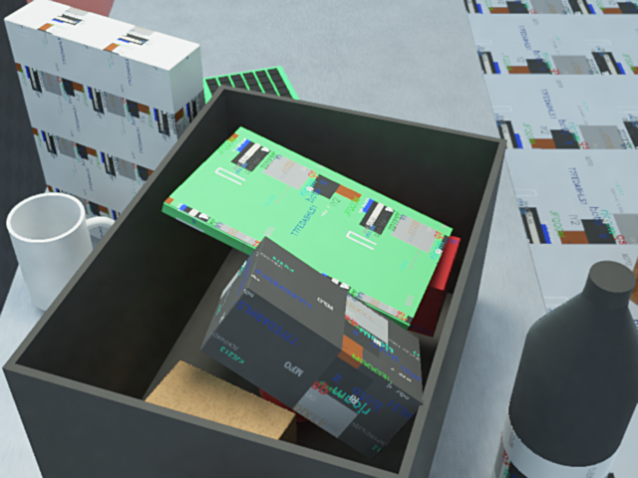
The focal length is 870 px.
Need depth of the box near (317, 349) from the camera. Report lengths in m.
About 0.596 meters.
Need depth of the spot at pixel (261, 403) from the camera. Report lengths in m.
About 0.814 meters.
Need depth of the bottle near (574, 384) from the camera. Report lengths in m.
About 0.595 meters.
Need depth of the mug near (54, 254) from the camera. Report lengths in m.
About 0.912 meters.
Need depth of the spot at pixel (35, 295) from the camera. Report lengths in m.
About 0.958 meters.
